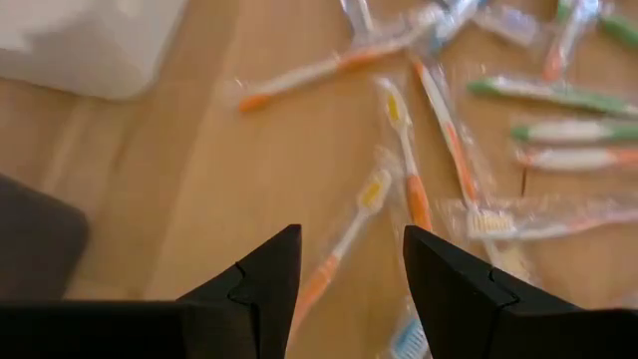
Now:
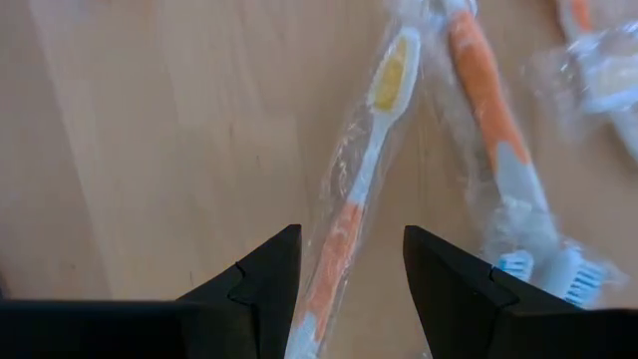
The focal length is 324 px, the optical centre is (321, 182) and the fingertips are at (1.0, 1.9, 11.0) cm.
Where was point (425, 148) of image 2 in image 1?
[382, 241]
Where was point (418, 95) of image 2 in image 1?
[386, 207]
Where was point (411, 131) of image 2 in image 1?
[377, 226]
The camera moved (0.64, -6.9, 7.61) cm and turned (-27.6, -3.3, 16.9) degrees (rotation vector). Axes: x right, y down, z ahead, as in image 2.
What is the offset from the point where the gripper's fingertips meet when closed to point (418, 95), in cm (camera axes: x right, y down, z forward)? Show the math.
Same point in image 1: (386, 207)
Lens distortion: small
Corrected for the turn = (386, 207) rotated by (27.6, 3.3, -16.9) degrees = (393, 18)
Disparity in y = 18 - 95 = -77 px
Pixels from centre = 18 - 182 = -164 px
Depth = (focal length × move down - pixels from centre × move ahead) / disparity = (324 × (-6.9) - (-164) × 7.61) / (-77) = (-2235.6 - (-1248.04)) / (-77) = -987.56 / (-77) = 12.8 cm
Right of the camera = (x - centre x) × depth / focal length = (418 - 321) × 12.8 / 324 = 3.8 cm
Down from the camera = (y - centre y) × depth / focal length = (95 - 182) × 12.8 / 324 = -3.4 cm
From the fingertips = (right, down, depth) - fingertips = (3.8, -3.4, 12.8) - (1.0, 1.9, 11.0) = (2.8, -5.3, 1.8) cm
Is that point where the fingertips would close? no
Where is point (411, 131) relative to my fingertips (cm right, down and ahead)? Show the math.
Same point in image 1: (377, 226)
Lens distortion: small
Corrected for the turn = (377, 226) rotated by (27.6, 3.3, -16.9) degrees = (388, 43)
Disparity in y = 43 - 131 = -88 px
Pixels from centre = 43 - 182 = -139 px
Depth = (focal length × move down - pixels from centre × move ahead) / disparity = (324 × (-6.9) - (-139) × 7.61) / (-88) = (-2235.6 - (-1057.79)) / (-88) = -1177.81 / (-88) = 13.4 cm
Right of the camera = (x - centre x) × depth / focal length = (411 - 321) × 13.4 / 324 = 3.7 cm
Down from the camera = (y - centre y) × depth / focal length = (131 - 182) × 13.4 / 324 = -2.1 cm
From the fingertips = (right, down, depth) - fingertips = (3.7, -2.1, 13.4) - (1.0, 1.9, 11.0) = (2.7, -4.0, 2.4) cm
Is that point where the fingertips would close? no
